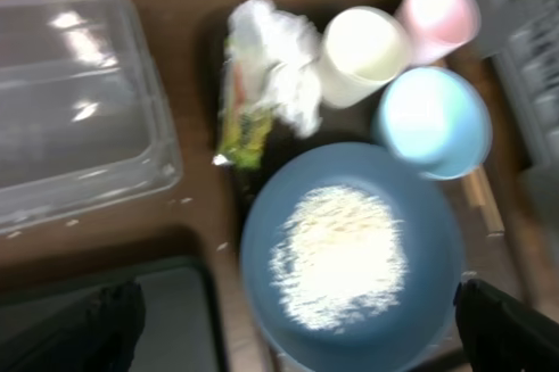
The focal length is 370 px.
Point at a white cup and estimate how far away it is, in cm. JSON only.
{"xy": [367, 43], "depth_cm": 35.5}
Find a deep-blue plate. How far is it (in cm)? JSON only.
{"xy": [384, 344], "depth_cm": 33.9}
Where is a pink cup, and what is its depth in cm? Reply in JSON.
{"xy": [437, 15], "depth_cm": 39.5}
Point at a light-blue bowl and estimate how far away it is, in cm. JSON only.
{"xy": [432, 126], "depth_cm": 42.1}
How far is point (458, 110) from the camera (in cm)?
41.0
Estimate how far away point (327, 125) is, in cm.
39.7
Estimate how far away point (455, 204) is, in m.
0.41
